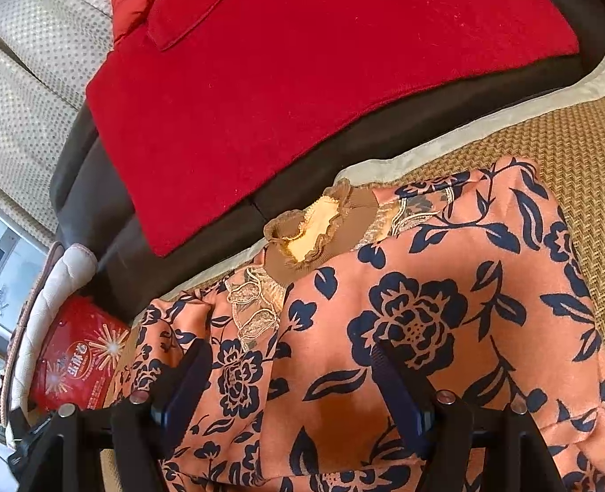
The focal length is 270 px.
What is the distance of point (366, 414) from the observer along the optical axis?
119 millimetres

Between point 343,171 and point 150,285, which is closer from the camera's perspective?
point 343,171

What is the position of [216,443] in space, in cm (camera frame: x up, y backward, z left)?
(-18.2, -19.5, 7.9)

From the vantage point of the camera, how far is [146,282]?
543 millimetres

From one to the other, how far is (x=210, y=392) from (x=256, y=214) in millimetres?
261

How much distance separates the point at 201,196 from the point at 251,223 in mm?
95

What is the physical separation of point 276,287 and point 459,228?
0.613 feet

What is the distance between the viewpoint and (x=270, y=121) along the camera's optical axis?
345 millimetres

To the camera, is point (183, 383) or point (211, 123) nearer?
point (183, 383)

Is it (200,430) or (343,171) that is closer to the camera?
(200,430)

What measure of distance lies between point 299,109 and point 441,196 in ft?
0.72

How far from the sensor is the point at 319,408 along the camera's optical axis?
0.440ft

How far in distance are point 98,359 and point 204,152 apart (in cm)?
57.5

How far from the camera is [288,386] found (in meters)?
0.15

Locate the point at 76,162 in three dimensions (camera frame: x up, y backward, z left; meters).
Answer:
(0.246, -0.531, 0.609)

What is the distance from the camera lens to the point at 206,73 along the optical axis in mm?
348

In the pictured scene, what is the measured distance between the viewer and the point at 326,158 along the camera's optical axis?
13.55 inches

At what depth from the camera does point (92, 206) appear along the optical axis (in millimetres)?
551

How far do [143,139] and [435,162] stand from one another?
475 millimetres

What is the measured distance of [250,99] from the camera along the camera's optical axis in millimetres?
343

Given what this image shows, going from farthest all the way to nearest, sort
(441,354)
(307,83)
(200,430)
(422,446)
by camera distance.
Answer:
1. (307,83)
2. (200,430)
3. (441,354)
4. (422,446)

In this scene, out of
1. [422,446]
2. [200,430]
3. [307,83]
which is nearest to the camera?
[422,446]

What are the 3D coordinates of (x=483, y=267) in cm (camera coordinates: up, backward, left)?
(-1.1, -14.2, -11.3)
